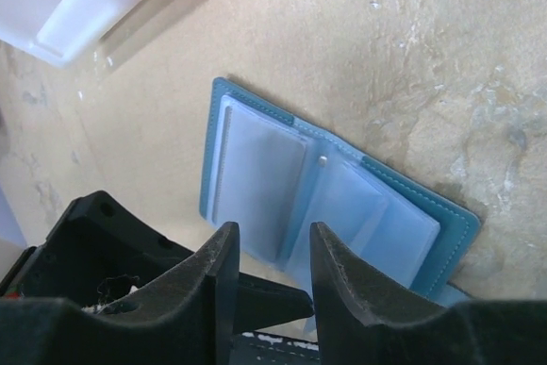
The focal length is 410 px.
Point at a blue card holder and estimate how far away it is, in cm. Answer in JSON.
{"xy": [289, 177], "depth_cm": 22.9}
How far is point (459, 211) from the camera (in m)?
0.171
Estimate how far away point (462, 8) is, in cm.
14.7
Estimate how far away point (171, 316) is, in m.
0.066
